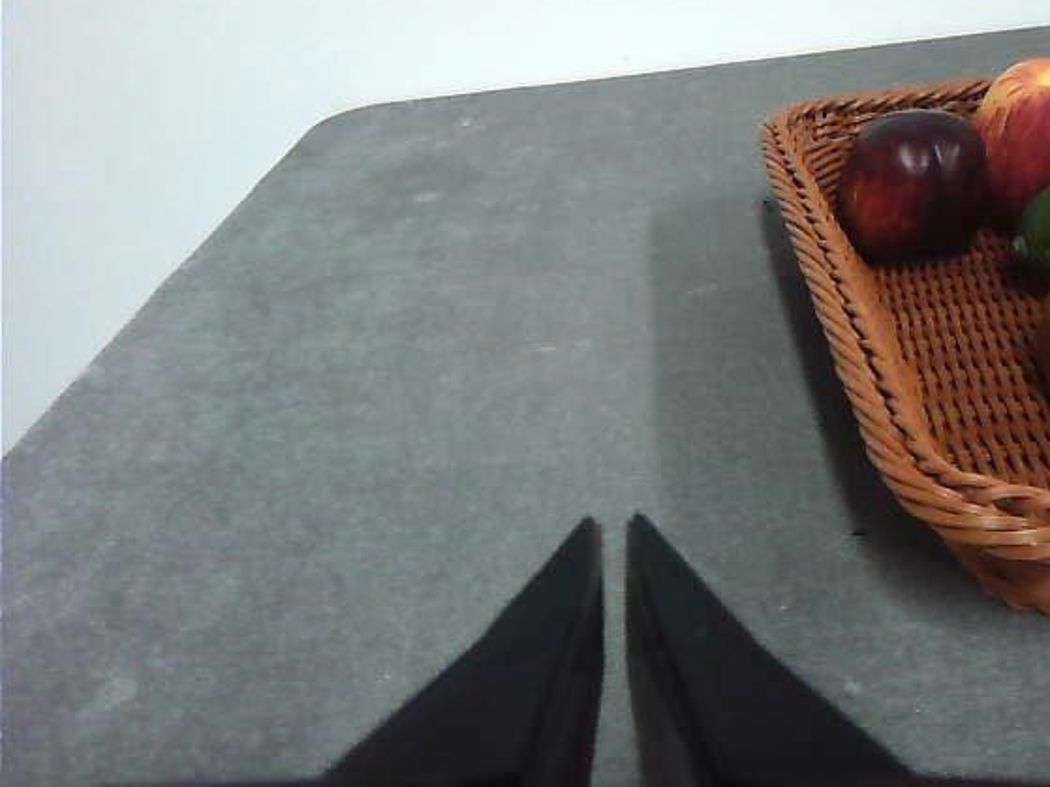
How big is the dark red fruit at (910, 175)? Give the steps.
Actual size: about 6.4 cm
Endpoints: (904, 110), (918, 260)
Apparent size = sqrt((918 - 904)^2 + (260 - 110)^2) = 151 px
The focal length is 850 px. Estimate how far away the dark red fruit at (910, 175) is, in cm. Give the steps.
Distance from the camera = focal length * actual size / apparent size = 850 * 6.4 / 151 = 36.0 cm
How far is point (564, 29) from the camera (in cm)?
68.9
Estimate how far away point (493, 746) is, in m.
0.071
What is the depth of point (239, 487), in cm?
32.4
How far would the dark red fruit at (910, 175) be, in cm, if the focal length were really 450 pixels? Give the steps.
Distance from the camera = focal length * actual size / apparent size = 450 * 6.4 / 151 = 19.1 cm
